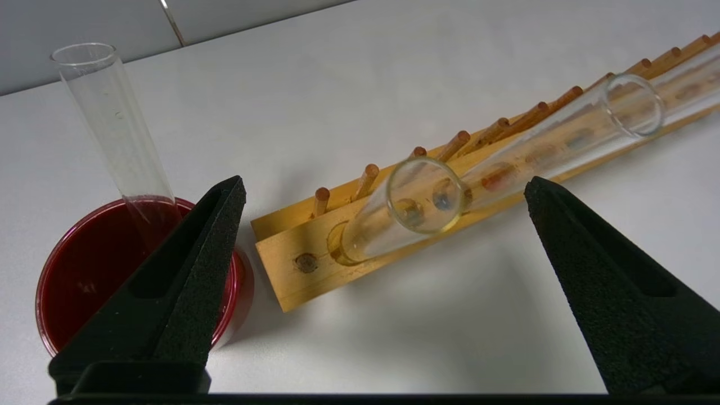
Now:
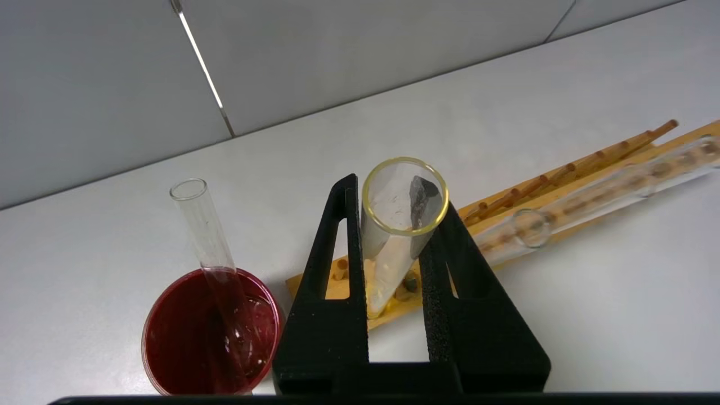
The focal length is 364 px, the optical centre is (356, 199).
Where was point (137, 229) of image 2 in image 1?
[56, 160]
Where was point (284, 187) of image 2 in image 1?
[247, 109]
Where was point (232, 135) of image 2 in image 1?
[181, 43]
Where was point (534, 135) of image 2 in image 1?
[550, 55]
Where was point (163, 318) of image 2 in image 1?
[70, 266]
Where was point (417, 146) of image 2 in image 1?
[411, 63]
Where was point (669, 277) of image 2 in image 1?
[696, 219]
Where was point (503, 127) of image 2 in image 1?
[514, 44]
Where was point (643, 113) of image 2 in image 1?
[674, 33]
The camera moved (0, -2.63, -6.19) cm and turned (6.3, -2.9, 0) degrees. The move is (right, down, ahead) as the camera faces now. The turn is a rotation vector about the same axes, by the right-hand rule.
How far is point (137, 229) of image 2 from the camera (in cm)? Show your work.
Same point in image 1: (56, 160)
Lens distortion: small
Corrected for the turn = (56, 160) rotated by (-6.3, 2.9, 0) degrees = (87, 201)
Parallax in x = 87 - 137 = -50 px
Pixels from centre = 87 - 356 = -269 px
Depth = (focal length × move right - pixels from centre × move ahead) / parallax = (364 × 0 - (-269) × (-6.19)) / (-50) = (0 - 1665.11) / (-50) = -1665.11 / (-50) = 33.3 cm
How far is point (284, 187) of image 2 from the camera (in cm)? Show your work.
Same point in image 1: (247, 109)
Lens distortion: small
Corrected for the turn = (247, 109) rotated by (-6.3, 2.9, 0) degrees = (269, 151)
Parallax in y = 151 - 187 = -36 px
Pixels from centre = 151 - 199 = -48 px
Depth = (focal length × move down - pixels from centre × move ahead) / parallax = (364 × (-2.63) - (-48) × (-6.19)) / (-36) = (-957.32 - 297.12) / (-36) = -1254.44 / (-36) = 34.8 cm
